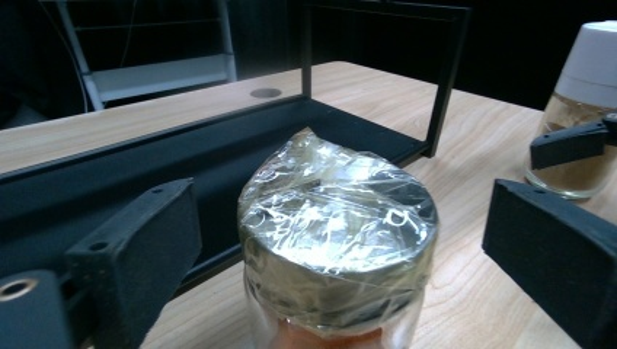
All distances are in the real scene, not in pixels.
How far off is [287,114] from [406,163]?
17.9cm

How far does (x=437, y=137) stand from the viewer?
358 millimetres

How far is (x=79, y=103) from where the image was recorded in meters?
1.634

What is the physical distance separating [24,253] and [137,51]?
1.611 m

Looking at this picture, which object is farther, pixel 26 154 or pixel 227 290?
pixel 26 154

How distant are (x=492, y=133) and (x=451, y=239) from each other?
0.830 ft

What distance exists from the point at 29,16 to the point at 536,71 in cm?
201.1

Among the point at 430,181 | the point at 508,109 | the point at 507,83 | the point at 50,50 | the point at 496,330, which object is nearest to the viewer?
the point at 496,330

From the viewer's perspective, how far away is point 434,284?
0.712 ft

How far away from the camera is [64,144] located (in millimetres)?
381

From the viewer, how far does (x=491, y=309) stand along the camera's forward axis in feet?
0.661

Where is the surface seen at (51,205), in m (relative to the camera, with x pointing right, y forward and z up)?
(-0.209, 0.257, -0.026)

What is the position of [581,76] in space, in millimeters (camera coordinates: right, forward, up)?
(206, 235, 74)

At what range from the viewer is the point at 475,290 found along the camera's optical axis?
0.214 metres

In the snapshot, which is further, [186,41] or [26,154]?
[186,41]

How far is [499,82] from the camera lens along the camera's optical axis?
1.067 m

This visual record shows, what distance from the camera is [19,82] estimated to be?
148.1cm

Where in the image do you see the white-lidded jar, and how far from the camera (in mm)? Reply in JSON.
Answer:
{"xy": [581, 109], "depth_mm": 239}
